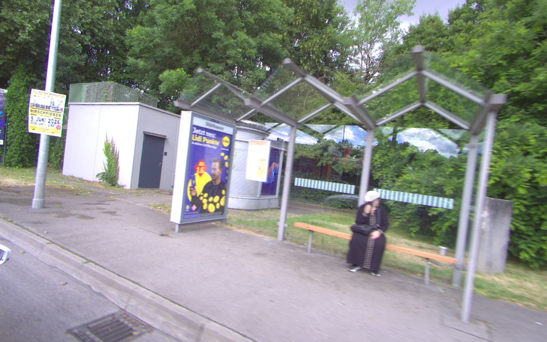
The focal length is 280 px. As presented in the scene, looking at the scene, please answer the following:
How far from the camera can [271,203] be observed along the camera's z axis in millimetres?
10544

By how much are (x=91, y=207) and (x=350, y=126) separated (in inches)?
440

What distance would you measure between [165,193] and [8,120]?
9.79m

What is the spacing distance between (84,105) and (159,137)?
167 inches

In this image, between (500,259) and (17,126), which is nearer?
(500,259)

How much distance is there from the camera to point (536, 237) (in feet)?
19.6

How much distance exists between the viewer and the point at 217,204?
237 inches

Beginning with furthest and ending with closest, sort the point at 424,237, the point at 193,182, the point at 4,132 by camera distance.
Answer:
the point at 4,132, the point at 424,237, the point at 193,182

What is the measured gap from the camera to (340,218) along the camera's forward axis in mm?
10731

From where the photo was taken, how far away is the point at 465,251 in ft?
13.7

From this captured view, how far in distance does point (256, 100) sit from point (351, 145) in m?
9.55

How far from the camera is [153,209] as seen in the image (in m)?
7.44

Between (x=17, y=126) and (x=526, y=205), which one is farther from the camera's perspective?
(x=17, y=126)

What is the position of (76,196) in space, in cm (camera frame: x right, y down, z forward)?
(-573, 49, 812)

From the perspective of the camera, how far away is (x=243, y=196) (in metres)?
9.39

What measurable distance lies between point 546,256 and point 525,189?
4.44 ft

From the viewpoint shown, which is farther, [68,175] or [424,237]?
[68,175]

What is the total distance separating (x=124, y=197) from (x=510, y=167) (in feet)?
33.6

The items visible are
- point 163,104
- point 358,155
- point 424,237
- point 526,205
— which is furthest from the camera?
point 163,104

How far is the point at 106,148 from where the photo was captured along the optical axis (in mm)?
12130

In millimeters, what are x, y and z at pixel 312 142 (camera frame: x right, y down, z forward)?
(1862, -1687, 13845)

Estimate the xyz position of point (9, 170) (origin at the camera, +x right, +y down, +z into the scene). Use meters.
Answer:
(-12.00, -0.36, 12.71)

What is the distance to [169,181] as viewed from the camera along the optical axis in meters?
13.0
